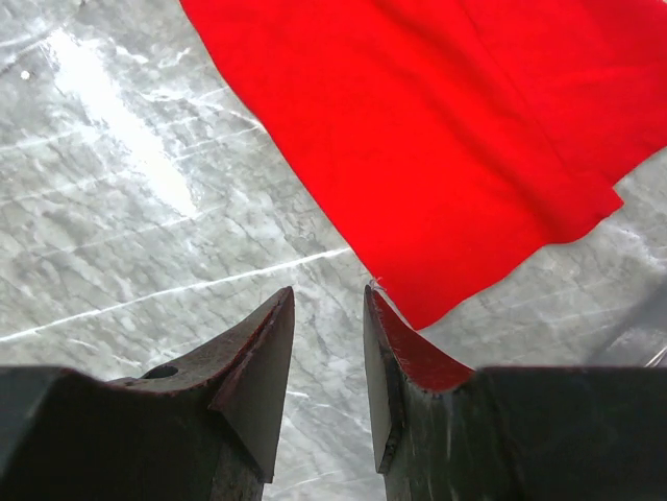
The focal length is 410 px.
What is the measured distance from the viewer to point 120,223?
0.24 meters

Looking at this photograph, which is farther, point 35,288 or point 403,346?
point 35,288

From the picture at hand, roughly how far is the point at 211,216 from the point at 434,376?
19.5 centimetres

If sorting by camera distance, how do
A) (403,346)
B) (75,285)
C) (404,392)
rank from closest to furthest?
(404,392) < (403,346) < (75,285)

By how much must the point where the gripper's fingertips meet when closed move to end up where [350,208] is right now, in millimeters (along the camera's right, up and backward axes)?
(11, 41, -85)

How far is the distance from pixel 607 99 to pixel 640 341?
0.480 ft

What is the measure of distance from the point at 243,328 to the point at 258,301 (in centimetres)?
14.4

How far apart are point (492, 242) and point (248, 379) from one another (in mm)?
186

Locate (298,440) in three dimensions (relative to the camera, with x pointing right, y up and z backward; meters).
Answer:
(-0.028, -0.123, -0.261)

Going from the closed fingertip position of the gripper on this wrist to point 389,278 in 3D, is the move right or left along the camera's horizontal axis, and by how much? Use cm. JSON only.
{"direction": "right", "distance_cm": 3.3}

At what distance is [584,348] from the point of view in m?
0.25

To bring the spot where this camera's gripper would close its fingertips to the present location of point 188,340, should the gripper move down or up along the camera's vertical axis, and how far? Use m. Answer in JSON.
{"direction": "down", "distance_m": 0.038}

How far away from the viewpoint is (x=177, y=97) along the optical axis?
0.752 feet

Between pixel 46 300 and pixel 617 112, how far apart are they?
349 millimetres

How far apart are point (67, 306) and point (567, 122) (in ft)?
1.02

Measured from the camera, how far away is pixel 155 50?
22.5 centimetres

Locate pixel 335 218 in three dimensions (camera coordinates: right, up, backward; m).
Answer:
(-0.004, 0.017, -0.236)

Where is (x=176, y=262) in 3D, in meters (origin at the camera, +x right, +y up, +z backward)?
(-0.098, -0.009, -0.244)

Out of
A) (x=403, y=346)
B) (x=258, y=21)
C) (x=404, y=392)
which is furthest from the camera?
(x=258, y=21)

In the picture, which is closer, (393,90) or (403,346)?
(403,346)

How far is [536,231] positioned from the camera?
0.23 metres

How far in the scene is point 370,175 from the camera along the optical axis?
0.23 meters

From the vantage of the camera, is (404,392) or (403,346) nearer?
(404,392)

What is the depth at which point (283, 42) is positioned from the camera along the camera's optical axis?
0.22 meters

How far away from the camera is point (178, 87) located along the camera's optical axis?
228 millimetres

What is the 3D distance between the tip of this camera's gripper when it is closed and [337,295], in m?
0.10

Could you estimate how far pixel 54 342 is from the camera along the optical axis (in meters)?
0.25
